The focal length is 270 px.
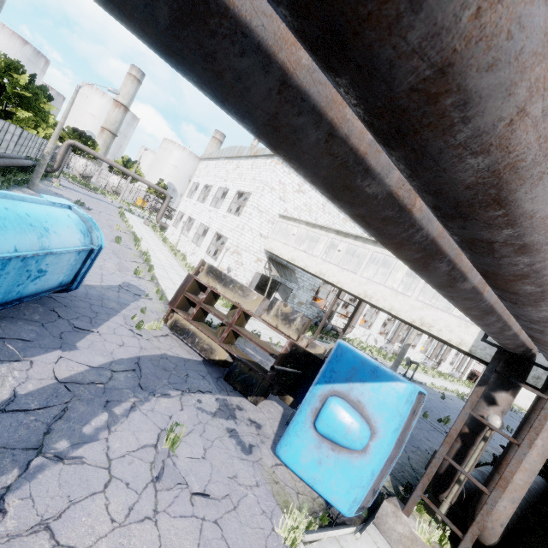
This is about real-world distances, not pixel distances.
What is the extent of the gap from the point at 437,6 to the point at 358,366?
589cm

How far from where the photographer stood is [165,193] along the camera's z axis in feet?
121

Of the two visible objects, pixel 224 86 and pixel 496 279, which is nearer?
pixel 224 86

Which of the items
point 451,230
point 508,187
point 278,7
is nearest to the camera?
point 278,7

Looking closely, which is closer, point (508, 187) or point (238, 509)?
point (508, 187)

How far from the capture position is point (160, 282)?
1511 cm

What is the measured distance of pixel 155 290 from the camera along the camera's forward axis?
13.5 m

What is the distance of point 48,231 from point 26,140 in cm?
4413

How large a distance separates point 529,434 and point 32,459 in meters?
8.35

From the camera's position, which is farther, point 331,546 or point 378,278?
point 378,278

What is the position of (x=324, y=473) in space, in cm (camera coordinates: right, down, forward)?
(100, 391, 536)

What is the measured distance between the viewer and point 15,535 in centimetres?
317

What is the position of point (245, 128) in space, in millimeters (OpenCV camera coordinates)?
(-165, -838, 1573)

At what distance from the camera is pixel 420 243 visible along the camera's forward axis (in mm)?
2346

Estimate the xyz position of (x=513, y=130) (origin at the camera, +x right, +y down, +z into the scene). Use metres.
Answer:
(0.76, -0.45, 0.87)

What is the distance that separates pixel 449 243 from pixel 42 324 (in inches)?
347

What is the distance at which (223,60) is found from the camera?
1.18 meters

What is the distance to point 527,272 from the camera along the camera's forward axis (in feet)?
5.34

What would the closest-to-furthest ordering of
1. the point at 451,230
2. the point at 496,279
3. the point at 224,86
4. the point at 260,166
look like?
the point at 224,86 → the point at 451,230 → the point at 496,279 → the point at 260,166

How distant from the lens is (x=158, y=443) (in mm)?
5273

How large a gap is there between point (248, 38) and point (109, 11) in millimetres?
584

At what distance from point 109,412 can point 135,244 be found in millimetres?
17902

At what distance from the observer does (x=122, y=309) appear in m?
9.96
